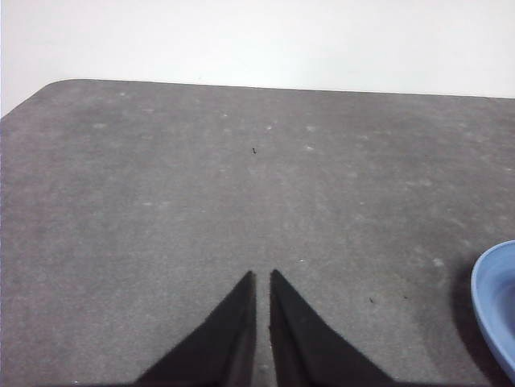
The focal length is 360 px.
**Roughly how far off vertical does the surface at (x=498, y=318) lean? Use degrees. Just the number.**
82

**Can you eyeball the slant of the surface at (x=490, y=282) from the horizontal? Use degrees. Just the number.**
44

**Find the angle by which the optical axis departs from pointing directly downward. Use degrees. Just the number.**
57

